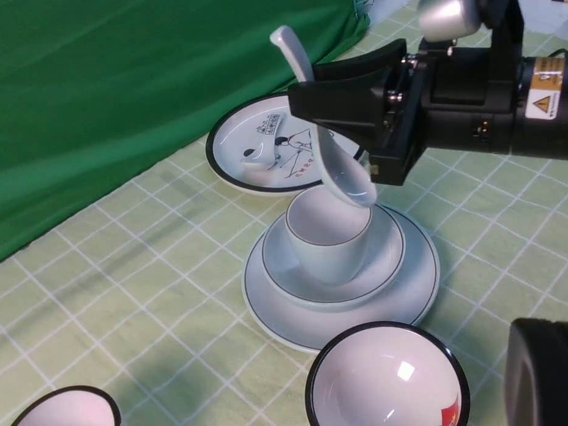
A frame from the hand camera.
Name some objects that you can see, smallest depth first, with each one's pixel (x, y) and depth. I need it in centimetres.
1. white bowl: [381, 373]; 42.3 cm
2. white cup: [329, 236]; 45.9 cm
3. white plate: [385, 253]; 49.4 cm
4. white plate: [413, 291]; 49.5 cm
5. white plate: [295, 170]; 63.3 cm

